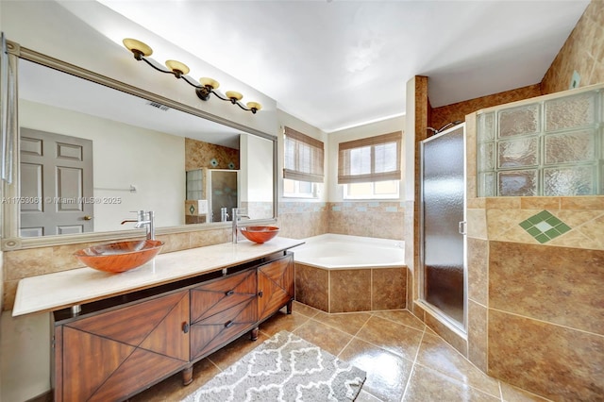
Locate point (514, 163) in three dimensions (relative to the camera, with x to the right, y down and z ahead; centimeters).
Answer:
(137, -24, 133)

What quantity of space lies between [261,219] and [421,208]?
1744 millimetres

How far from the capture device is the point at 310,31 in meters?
1.52

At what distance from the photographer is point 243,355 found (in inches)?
60.7

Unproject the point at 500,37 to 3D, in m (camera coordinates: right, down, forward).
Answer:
(1.51, -1.25, 1.57)

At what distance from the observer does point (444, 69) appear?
1.97 metres

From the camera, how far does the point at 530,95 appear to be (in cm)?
219

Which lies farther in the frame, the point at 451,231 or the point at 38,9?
the point at 451,231

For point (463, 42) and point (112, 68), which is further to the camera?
point (463, 42)

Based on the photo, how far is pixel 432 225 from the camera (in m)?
1.97

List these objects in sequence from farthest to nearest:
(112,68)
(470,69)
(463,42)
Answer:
(470,69) → (463,42) → (112,68)

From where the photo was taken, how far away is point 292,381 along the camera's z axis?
1.31m

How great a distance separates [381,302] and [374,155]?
210 cm

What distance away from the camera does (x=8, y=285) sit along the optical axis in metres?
1.05

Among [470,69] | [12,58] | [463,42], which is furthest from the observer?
[470,69]

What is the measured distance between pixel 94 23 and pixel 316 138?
2.68 m

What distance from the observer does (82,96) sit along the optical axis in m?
1.26

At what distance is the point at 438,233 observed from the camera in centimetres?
190

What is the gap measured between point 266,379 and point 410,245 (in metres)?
1.75

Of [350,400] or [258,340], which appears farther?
[258,340]

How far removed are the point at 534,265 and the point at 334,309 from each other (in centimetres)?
157

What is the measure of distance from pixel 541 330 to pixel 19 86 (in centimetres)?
322

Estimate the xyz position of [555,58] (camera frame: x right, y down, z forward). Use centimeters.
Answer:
(220, -123, 179)
